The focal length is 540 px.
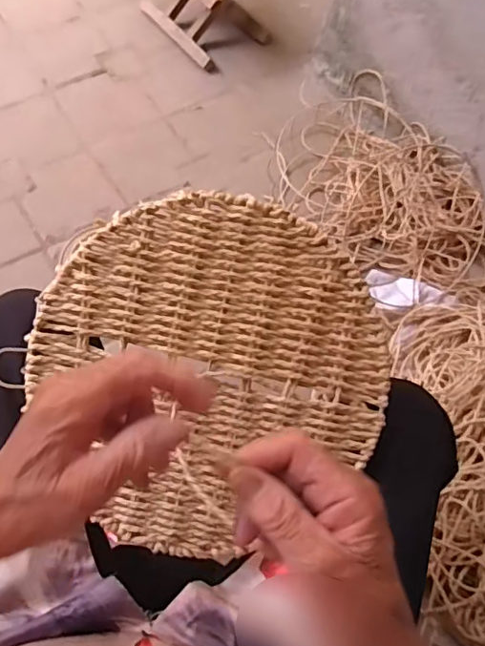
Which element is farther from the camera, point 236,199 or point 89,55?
point 89,55

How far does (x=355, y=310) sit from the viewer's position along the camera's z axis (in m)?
0.442

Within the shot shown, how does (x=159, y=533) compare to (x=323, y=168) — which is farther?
(x=323, y=168)

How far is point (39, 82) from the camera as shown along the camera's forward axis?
1.324 metres

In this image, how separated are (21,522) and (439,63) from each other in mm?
1250

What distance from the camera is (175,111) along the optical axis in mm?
1364

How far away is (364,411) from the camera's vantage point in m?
0.445

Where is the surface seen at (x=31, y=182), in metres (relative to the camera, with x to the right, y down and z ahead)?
(-0.472, -0.313, 1.180)

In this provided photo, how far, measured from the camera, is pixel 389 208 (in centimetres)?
126.1

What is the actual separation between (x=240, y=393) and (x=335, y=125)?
1109 millimetres

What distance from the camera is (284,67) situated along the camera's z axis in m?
1.480

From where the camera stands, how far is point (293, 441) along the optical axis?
0.275m

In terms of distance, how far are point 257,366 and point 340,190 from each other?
3.049ft

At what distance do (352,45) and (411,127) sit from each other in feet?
0.819

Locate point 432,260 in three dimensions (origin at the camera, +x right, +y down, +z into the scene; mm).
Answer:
(406, -134, 1227)

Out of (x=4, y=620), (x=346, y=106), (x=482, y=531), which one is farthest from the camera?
(x=346, y=106)

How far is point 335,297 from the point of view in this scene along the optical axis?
0.438 m

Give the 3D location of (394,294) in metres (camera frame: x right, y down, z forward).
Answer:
(0.316, -0.058, 1.182)

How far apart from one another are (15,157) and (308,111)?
0.693m

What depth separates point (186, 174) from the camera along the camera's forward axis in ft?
4.137

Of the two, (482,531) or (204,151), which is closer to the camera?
(482,531)

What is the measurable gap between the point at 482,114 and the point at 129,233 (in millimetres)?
1006

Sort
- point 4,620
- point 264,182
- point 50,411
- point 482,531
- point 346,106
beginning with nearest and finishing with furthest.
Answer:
point 50,411, point 4,620, point 482,531, point 264,182, point 346,106
